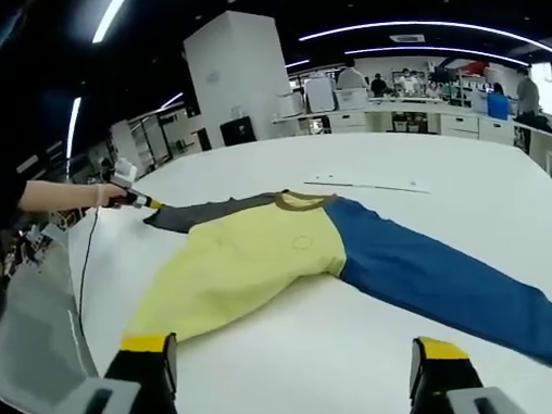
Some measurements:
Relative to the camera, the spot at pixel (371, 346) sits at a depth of 6.6 inches.
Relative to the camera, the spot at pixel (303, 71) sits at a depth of 220.4 inches.
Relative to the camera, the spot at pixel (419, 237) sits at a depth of 10.8 inches.
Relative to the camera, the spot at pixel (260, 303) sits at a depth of 9.2 inches.
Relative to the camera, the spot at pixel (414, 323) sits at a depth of 6.7 inches.
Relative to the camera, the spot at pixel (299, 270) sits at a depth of 9.9 inches.
